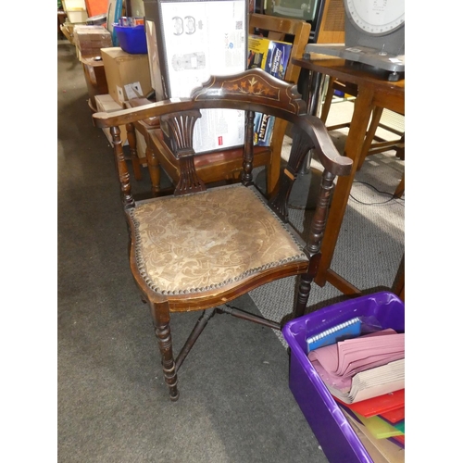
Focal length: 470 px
Say the depth of the seat cushion at (207,239). Roughly is fine. Answer: 1.2 meters
Estimate how far from the lens the coloured folder at (362,366) is. Roughly is fine. Answer: 1.2 meters
Length of the straight line joining the coloured folder at (362,366) and the electrical cable at (380,192)? Roughly is fine. Answer: 1.2 meters
which one closer to camera, the electrical cable at (380,192) or the spot at pixel (333,355)? Answer: the spot at pixel (333,355)
For this image, determine the depth of the red object at (378,404). Roughly is fine. Answer: 1.1 meters
Is the spot at pixel (93,244) farther from the camera than the spot at pixel (185,71)? (Y/N) Answer: Y
